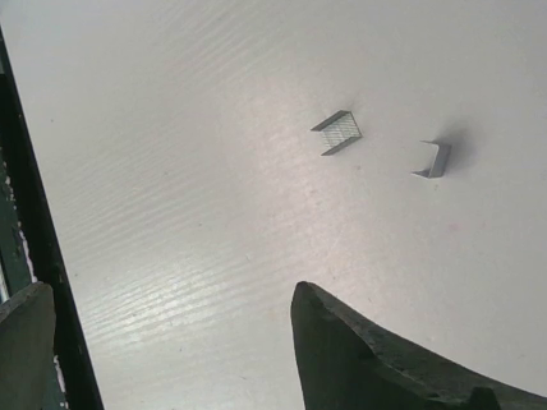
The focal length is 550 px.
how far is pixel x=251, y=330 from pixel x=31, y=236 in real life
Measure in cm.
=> I get 21 cm.
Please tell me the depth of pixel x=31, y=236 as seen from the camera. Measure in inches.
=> 16 in, roughly.
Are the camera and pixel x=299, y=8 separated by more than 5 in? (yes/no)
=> Yes
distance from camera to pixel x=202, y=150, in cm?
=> I'd say 29 cm.
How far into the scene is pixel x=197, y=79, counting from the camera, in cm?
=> It's 29 cm away.
